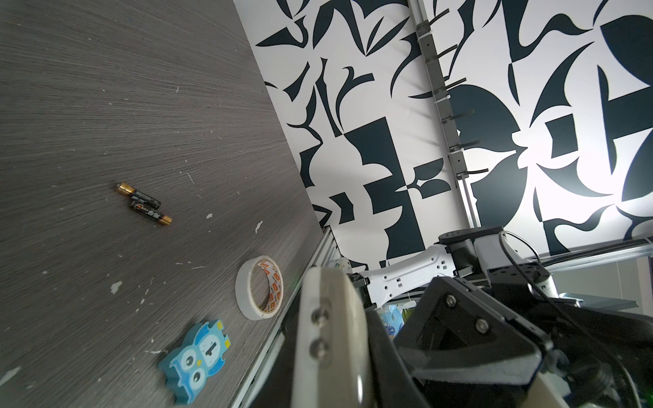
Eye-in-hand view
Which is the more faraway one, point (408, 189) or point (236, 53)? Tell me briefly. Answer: Farther: point (408, 189)
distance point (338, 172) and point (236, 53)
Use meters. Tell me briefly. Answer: Roughly 0.400 metres in a straight line.
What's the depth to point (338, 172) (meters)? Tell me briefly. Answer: 0.737 metres.
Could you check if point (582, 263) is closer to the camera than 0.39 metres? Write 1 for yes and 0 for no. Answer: 0
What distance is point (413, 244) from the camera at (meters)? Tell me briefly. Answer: Approximately 0.746 metres.
